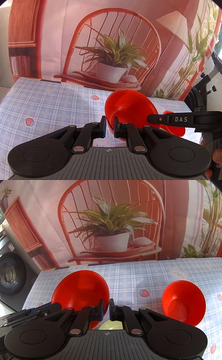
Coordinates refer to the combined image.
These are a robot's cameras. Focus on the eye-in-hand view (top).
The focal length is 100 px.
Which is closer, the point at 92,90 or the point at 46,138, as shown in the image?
the point at 46,138

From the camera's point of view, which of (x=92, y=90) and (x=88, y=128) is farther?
(x=92, y=90)

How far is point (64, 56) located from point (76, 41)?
0.278 feet

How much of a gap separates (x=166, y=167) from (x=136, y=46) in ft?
1.46

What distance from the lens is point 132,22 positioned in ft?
1.06

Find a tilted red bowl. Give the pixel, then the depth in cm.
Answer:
(129, 105), 22.2 cm

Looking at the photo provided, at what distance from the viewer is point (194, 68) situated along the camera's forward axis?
52.3cm

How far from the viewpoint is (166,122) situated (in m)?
0.14

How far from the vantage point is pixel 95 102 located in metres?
0.34

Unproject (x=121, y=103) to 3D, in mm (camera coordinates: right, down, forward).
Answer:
(28, 22, 218)

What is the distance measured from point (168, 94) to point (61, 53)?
0.72 meters

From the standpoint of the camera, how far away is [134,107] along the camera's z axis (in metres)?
0.22

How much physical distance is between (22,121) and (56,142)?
0.24m

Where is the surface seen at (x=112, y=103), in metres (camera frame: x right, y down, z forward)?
(0.008, 0.019, 0.203)

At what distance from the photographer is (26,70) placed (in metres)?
0.36

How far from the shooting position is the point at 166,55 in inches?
17.69

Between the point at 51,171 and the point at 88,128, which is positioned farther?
the point at 88,128

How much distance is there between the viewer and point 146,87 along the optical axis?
1.960 feet
